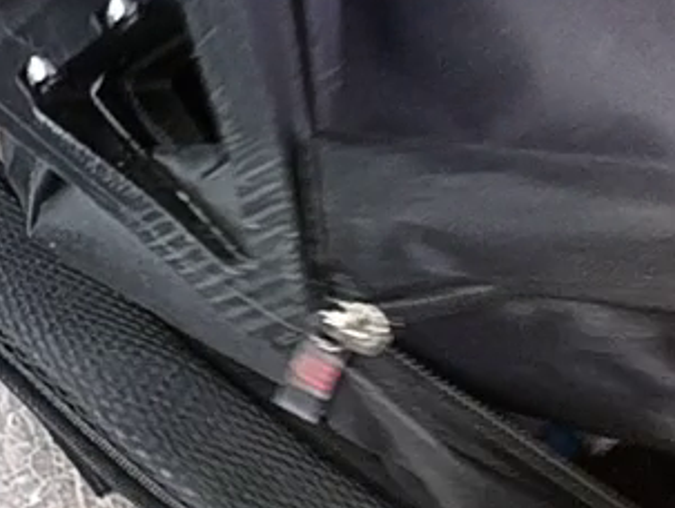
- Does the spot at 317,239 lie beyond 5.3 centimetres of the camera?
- Yes.
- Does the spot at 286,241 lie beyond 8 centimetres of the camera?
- Yes.
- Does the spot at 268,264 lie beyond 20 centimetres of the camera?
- No.
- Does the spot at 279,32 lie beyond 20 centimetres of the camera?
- No.
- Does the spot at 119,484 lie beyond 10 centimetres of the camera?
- Yes.
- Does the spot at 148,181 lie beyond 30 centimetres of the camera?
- No.
